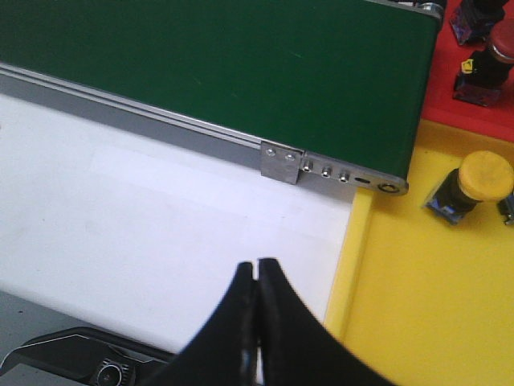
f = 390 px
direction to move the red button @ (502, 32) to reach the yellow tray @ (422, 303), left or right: left
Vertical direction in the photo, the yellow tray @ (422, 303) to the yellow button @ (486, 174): up.
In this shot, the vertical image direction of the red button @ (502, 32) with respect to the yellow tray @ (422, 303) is up.
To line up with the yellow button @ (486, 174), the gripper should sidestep right.
